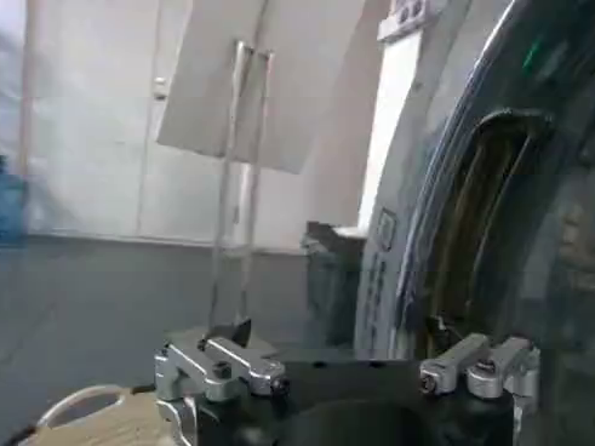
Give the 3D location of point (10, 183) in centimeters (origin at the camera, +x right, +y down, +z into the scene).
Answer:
(-221.2, -30.2, 322.7)

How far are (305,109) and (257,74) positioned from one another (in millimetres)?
228

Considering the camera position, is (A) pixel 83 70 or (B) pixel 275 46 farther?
(A) pixel 83 70

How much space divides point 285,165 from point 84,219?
107.11 inches

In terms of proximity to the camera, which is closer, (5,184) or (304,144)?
(304,144)

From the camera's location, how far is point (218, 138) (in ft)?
4.713

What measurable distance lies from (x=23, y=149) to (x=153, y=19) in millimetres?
1553

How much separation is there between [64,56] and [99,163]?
2.982 feet

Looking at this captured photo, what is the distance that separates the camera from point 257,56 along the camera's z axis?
53.34 inches

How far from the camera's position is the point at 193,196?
3.819 metres

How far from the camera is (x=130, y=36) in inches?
141.41

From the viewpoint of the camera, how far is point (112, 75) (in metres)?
3.591

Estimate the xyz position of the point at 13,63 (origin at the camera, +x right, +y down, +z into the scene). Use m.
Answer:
(-2.297, -1.292, 3.413)

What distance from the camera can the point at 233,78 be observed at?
1.354m

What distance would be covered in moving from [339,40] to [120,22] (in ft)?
9.563

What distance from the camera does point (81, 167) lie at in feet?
11.783

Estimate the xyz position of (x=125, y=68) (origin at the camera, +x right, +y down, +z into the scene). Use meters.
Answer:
(-1.494, -1.344, 3.607)

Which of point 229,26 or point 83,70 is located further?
point 83,70

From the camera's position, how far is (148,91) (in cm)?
366.5

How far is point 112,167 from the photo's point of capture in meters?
3.649

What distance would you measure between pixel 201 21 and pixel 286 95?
1.200ft
